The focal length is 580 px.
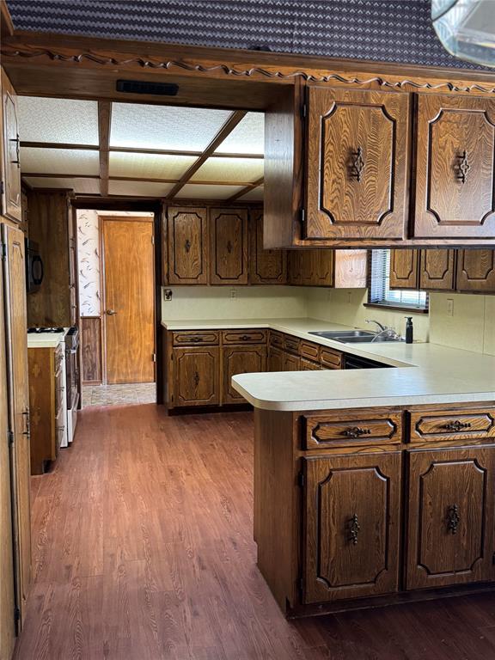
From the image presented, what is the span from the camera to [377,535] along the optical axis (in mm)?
2434

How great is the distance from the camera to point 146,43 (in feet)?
6.72

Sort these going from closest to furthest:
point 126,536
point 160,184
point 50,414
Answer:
point 126,536
point 50,414
point 160,184

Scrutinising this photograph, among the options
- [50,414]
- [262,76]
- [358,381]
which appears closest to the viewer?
[262,76]

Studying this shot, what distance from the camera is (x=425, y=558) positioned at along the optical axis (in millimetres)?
2494

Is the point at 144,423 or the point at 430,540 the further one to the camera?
the point at 144,423

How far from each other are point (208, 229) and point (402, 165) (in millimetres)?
3912

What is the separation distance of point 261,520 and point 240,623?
49 centimetres

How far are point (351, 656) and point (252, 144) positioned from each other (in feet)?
8.81

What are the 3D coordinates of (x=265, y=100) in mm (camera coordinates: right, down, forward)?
(73, -951, 2400)

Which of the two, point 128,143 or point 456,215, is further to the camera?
point 128,143

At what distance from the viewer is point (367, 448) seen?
2385 mm

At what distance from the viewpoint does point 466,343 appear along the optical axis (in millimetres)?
3590

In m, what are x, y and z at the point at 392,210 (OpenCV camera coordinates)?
(0.60, -0.50, 2.42)

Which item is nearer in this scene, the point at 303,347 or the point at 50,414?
the point at 50,414

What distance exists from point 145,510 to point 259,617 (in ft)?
4.22

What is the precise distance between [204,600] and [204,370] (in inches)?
136

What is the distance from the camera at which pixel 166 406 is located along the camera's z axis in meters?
6.25

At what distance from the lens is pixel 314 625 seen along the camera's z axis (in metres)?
2.38

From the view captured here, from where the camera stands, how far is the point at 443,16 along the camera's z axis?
1141 mm

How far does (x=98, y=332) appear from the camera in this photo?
7551mm

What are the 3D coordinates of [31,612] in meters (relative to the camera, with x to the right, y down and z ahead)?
(-0.92, 1.20, 2.46)

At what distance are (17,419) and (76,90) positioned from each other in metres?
1.29
